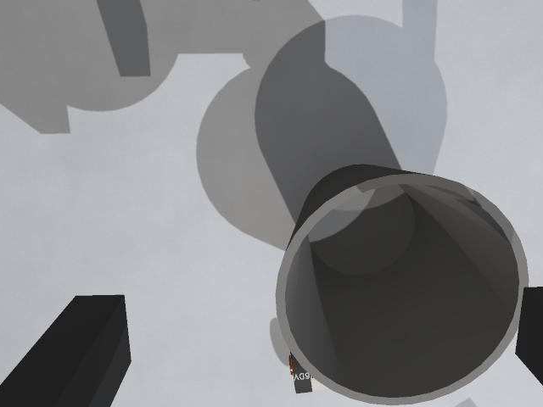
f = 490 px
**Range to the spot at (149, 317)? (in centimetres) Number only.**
24.3

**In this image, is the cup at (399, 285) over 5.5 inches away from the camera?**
yes

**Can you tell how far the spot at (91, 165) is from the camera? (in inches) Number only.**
8.8

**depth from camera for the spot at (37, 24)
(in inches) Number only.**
8.2

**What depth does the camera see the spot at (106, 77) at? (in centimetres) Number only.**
21.3

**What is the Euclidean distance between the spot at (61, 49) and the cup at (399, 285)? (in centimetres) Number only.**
17.8

